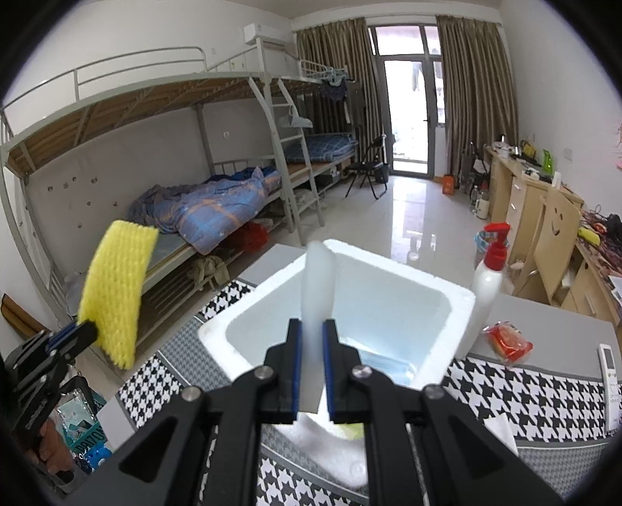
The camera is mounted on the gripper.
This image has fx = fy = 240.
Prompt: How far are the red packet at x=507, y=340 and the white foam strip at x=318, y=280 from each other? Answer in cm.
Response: 33.3 cm

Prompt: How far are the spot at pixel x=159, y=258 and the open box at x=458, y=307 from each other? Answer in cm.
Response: 148.7 cm

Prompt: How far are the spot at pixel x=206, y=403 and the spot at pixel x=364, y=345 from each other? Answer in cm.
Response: 24.2 cm

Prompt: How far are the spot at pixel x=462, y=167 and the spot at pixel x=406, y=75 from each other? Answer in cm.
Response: 167.8 cm

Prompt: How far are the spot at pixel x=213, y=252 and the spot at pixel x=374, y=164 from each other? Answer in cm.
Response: 214.2 cm

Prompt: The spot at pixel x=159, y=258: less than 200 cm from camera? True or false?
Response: true

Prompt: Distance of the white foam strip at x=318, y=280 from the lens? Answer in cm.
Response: 13.3 cm

